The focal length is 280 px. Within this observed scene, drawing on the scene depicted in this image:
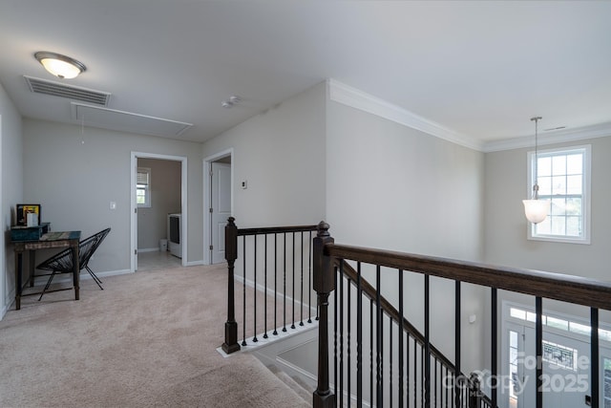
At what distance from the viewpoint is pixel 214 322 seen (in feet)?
8.79

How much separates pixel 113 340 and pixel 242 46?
2.65 metres

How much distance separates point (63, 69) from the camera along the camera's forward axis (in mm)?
2438

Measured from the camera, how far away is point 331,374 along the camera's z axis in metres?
2.82

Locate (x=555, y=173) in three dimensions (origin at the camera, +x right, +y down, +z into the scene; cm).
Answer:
(433, -53, 487)

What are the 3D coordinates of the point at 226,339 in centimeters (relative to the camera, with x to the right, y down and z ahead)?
(-61, 105, 217)

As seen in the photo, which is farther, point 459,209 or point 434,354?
point 459,209

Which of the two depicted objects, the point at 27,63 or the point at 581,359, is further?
the point at 581,359

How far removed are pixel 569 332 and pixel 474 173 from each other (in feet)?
9.87

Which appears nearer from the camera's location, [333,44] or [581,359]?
[333,44]

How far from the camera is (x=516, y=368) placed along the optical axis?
5.20 meters

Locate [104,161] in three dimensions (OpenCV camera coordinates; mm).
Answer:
(-3201, -684, 4473)

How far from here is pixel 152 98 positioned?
10.8ft

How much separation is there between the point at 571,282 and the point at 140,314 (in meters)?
3.35

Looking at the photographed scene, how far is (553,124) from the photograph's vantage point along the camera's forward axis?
4.30 meters

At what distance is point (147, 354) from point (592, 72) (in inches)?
182

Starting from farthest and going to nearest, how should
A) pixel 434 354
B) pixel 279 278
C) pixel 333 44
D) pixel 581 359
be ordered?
pixel 581 359 > pixel 279 278 > pixel 434 354 > pixel 333 44

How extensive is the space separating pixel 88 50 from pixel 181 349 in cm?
252

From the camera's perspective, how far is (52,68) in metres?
2.41

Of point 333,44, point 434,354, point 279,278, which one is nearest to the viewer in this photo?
point 333,44

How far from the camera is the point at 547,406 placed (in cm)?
474

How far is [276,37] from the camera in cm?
214

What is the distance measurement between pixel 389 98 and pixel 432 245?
2.29 metres
